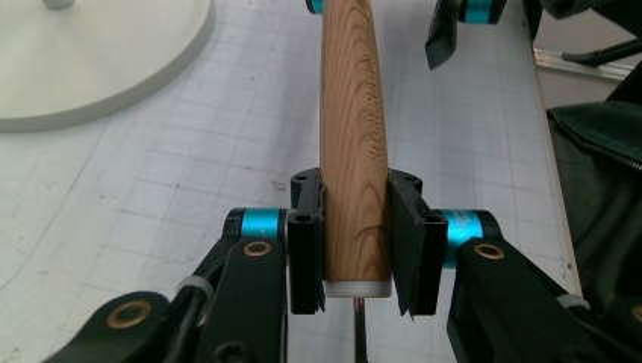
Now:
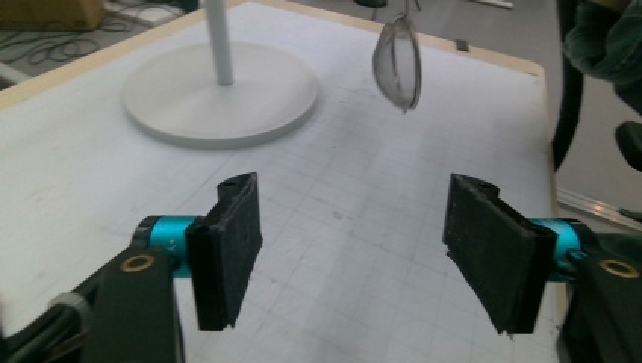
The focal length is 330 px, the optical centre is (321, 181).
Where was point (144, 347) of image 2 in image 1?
on the gripper
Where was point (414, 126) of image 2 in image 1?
hidden
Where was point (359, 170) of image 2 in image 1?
[295, 107]
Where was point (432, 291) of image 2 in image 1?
hidden
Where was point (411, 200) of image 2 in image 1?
hidden
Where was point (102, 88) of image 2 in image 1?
out of view
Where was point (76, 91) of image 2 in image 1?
out of view
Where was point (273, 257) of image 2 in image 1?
hidden
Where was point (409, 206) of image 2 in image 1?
hidden
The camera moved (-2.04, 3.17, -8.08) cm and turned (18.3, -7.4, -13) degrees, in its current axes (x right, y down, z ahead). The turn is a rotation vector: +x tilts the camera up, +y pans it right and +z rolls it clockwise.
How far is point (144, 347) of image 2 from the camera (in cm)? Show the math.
Same point in image 1: it moves with the camera, so can't triangulate
Estimated depth: about 4.6 cm
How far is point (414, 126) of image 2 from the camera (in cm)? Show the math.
Same point in image 1: hidden, so can't triangulate
Estimated depth: about 35.6 cm
